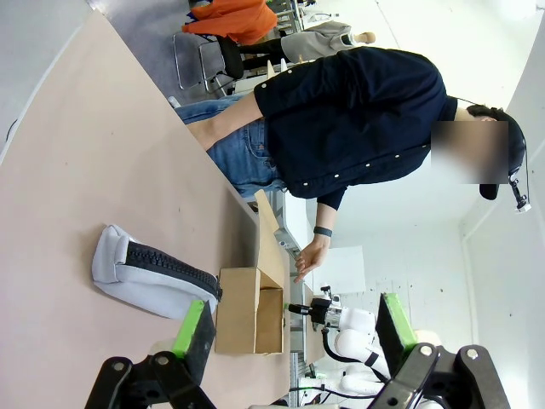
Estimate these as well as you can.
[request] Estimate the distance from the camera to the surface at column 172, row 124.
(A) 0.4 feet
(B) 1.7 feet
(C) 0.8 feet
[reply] (B) 1.7 feet
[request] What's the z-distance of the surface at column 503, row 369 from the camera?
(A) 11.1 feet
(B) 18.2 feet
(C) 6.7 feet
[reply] (C) 6.7 feet
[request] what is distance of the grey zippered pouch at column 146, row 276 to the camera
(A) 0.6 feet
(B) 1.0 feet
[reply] (B) 1.0 feet
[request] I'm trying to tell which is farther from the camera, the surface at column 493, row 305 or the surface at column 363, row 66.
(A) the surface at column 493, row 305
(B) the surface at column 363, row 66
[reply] (A) the surface at column 493, row 305
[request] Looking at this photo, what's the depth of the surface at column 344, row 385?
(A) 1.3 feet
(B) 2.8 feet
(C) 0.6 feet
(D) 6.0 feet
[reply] (D) 6.0 feet
